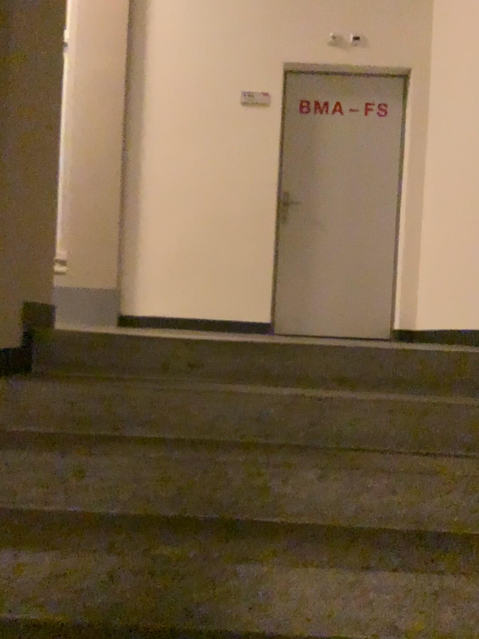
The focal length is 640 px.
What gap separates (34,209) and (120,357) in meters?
0.60

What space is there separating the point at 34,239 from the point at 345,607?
5.09ft

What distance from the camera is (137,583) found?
1442 millimetres

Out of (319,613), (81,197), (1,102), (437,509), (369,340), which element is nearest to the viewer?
(319,613)

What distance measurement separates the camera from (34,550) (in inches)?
57.1

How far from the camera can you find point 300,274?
4.87 metres

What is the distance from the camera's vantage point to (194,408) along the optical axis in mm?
2092

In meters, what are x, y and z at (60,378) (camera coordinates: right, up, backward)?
(-0.60, -0.20, -2.15)

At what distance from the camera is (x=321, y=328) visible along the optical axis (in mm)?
4844

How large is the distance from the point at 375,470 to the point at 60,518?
841 mm

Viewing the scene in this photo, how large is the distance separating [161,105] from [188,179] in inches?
23.0

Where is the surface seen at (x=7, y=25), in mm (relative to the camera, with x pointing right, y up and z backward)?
(-744, 942, -2070)

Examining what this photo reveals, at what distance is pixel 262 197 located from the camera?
476 cm

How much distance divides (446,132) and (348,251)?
111 cm

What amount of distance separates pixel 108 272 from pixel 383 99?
247 centimetres

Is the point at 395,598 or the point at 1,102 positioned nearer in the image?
the point at 395,598

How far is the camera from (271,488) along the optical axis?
1.70m

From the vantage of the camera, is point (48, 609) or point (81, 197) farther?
point (81, 197)

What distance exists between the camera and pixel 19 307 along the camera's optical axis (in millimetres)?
2219

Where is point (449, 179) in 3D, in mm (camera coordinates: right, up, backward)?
(1326, 882, -4045)

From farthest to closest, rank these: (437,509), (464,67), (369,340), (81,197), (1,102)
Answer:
(81,197), (464,67), (369,340), (1,102), (437,509)

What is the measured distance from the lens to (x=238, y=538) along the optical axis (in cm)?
153

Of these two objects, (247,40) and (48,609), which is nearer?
(48,609)
